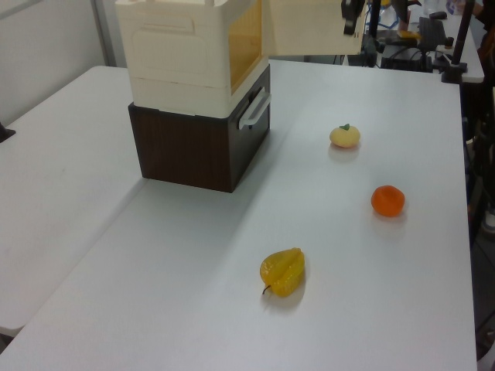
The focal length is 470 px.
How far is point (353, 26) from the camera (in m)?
1.07
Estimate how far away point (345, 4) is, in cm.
99.3
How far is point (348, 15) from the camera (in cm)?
103.6
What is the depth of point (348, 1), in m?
0.99
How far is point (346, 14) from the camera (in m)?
1.04
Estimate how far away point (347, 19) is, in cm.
105.8
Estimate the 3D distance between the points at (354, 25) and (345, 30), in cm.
2.2
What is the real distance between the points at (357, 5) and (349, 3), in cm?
4.7
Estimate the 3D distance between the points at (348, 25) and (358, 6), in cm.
5.0
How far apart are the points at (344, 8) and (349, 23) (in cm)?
6.2
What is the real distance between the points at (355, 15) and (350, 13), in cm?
3.4
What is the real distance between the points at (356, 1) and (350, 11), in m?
0.03
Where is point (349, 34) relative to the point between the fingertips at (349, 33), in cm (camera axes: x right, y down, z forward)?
-0.1, 0.4, -0.6
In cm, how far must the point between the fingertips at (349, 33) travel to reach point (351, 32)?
1.2
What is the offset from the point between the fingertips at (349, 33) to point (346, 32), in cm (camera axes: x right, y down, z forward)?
-0.8, 0.2, -1.1
